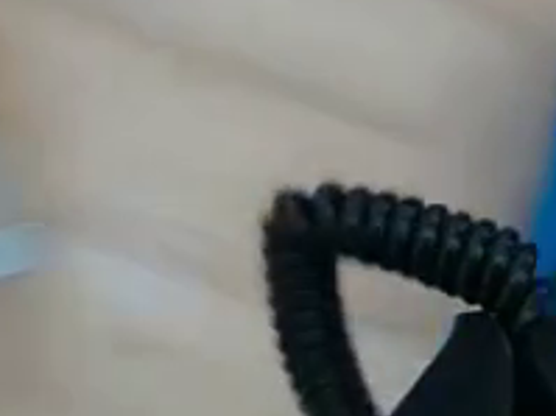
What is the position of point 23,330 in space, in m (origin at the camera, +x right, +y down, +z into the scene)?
(-0.075, 0.037, 0.291)

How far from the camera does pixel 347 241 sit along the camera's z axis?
0.116m

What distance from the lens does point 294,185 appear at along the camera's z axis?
0.310m

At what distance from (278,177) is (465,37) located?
89 millimetres

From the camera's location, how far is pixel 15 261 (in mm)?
297

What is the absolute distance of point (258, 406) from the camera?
29.0cm

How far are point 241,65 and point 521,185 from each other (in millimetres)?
107

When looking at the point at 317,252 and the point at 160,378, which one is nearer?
the point at 317,252

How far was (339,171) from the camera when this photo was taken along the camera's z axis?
31.2cm

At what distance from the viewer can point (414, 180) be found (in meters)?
0.313

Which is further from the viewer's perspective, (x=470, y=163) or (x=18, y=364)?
(x=470, y=163)

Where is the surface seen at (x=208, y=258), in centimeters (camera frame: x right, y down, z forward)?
(-2.1, 1.6, 30.1)

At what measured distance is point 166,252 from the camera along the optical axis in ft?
0.987

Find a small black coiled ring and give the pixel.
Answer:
[370,261]

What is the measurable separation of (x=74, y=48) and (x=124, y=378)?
0.111 m

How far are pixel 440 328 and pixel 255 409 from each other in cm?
6.5

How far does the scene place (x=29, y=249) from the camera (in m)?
0.298
